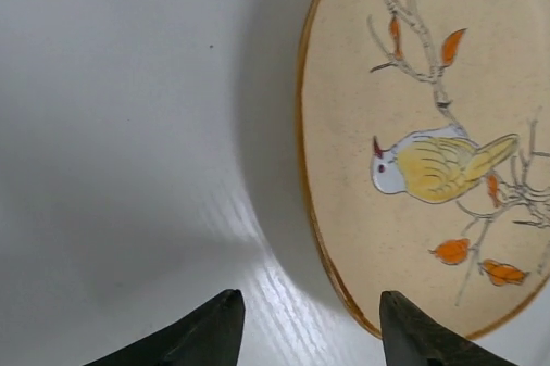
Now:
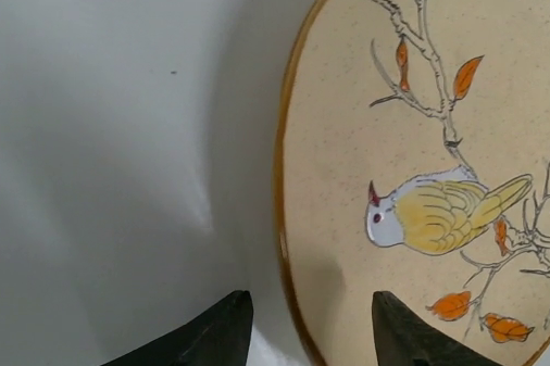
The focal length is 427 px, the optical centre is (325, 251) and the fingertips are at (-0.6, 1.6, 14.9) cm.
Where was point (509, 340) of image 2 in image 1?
[506, 283]
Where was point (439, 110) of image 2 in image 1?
[430, 75]
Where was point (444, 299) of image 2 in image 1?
[445, 244]
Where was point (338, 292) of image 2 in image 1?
[352, 232]
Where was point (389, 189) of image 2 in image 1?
[390, 143]
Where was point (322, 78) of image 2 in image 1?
[329, 47]
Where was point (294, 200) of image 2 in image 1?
[311, 147]
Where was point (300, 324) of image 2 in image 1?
[320, 256]
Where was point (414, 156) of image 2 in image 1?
[410, 115]
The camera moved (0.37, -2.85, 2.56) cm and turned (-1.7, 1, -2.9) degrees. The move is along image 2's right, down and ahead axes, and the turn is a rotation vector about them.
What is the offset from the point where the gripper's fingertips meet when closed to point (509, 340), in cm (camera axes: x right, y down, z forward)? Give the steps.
Same point in image 1: (506, 283)
Lens distortion: small
Without the rotation = (506, 283) rotated by (1.7, -1, 2.9) degrees = (495, 279)
Disparity in y = 279 - 340 = -61 px
Pixels from centre = 279 - 251 = 28 px
Depth = (focal length * move down - pixels from centre * move ahead) / disparity = (427 * (-2.85) - 28 * 2.56) / (-61) = (-1216.95 - 71.68) / (-61) = -1288.63 / (-61) = 21.1 cm
Right of the camera = (x - centre x) * depth / focal length = (509 - 325) * 21.1 / 427 = 9.1 cm
Down from the camera = (y - centre y) * depth / focal length = (340 - 251) * 21.1 / 427 = 4.4 cm
From the fingertips = (right, down, depth) - fingertips = (9.1, 4.4, 21.1) - (-0.6, 1.6, 14.9) = (9.7, 2.8, 6.2) cm
Between the fingers? no
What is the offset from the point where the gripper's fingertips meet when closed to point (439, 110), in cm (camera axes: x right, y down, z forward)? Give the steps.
Same point in image 1: (430, 75)
Lens distortion: small
Without the rotation = (430, 75) rotated by (1.7, -1, 2.9) degrees = (433, 66)
Disparity in y = 66 - 110 = -44 px
Pixels from centre = 66 - 251 = -185 px
Depth = (focal length * move down - pixels from centre * move ahead) / disparity = (427 * (-2.85) - (-185) * 2.56) / (-44) = (-1216.95 - (-473.6)) / (-44) = -743.35 / (-44) = 16.9 cm
Right of the camera = (x - centre x) * depth / focal length = (439 - 325) * 16.9 / 427 = 4.5 cm
Down from the camera = (y - centre y) * depth / focal length = (110 - 251) * 16.9 / 427 = -5.6 cm
From the fingertips = (right, down, depth) - fingertips = (4.5, -5.6, 16.9) - (-0.6, 1.6, 14.9) = (5.1, -7.2, 2.0) cm
Between the fingers? no
